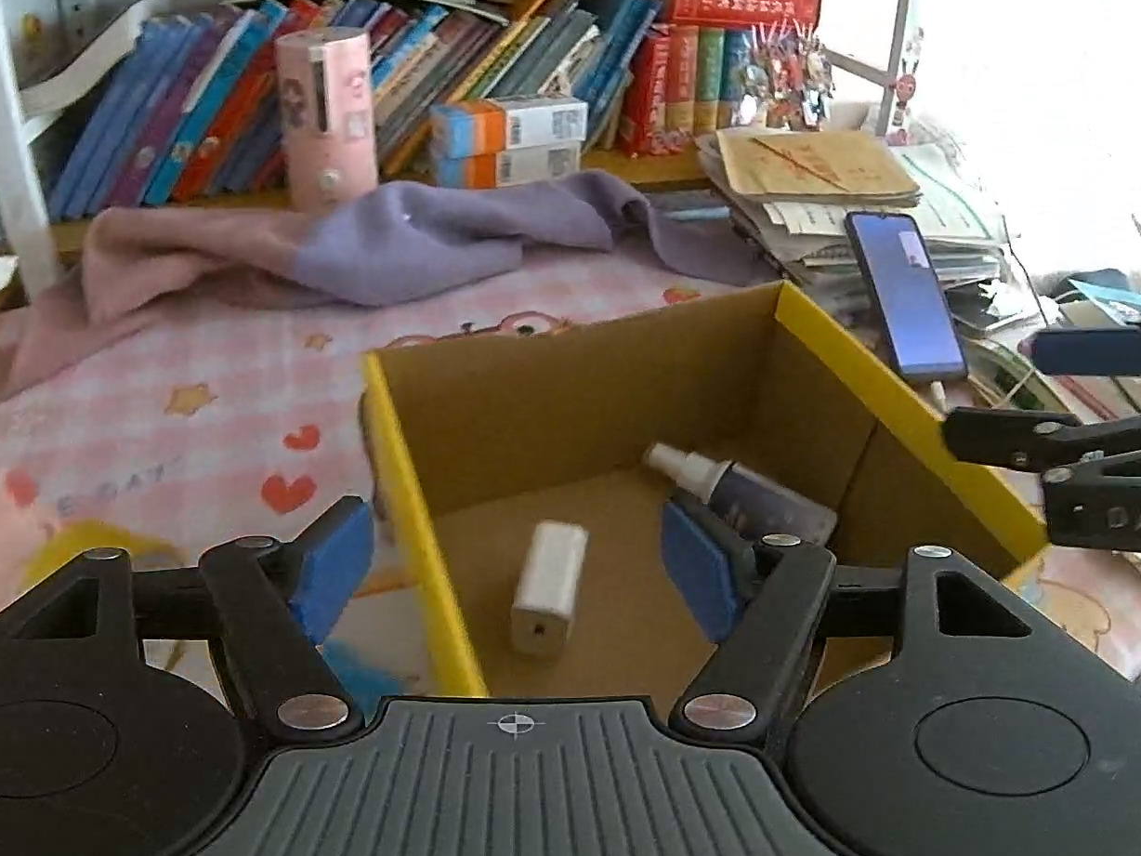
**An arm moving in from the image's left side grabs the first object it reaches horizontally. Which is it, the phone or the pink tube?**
the pink tube

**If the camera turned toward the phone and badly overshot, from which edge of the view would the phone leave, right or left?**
left

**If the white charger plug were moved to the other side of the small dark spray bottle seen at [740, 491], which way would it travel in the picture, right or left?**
right

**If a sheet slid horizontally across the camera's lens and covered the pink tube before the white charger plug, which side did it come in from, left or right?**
left

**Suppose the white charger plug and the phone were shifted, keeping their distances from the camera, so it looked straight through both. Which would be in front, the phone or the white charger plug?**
the white charger plug

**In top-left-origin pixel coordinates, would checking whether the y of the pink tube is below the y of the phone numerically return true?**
yes

